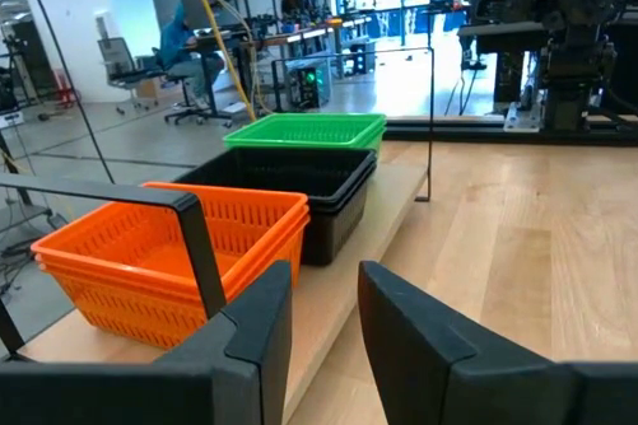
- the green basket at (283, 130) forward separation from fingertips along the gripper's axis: 0.424 m
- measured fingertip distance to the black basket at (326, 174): 0.296 m
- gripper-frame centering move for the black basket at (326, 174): 0.025 m right and 0.047 m down
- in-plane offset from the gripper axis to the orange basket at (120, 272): 0.107 m left and 0.058 m down
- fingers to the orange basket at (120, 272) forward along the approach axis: 0.113 m
